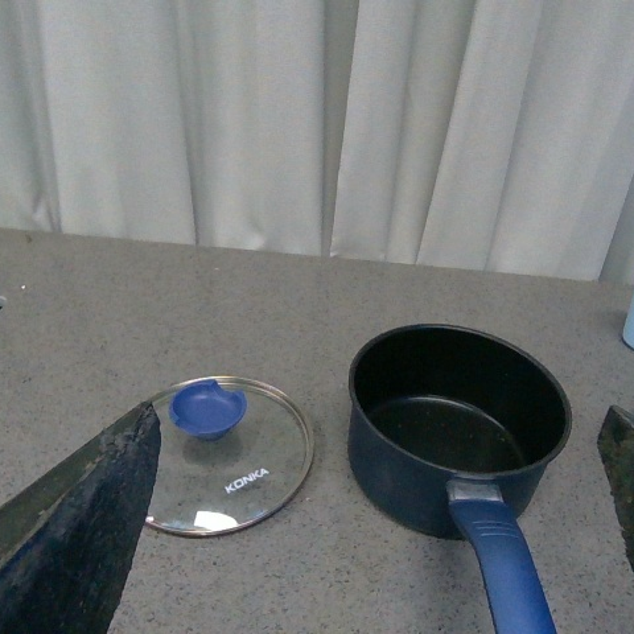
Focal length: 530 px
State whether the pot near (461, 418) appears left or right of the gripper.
Right
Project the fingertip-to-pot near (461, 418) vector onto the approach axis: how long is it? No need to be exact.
Around 30 centimetres
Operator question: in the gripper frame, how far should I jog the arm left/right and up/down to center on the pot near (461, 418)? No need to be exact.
Right 11 centimetres, then down 25 centimetres
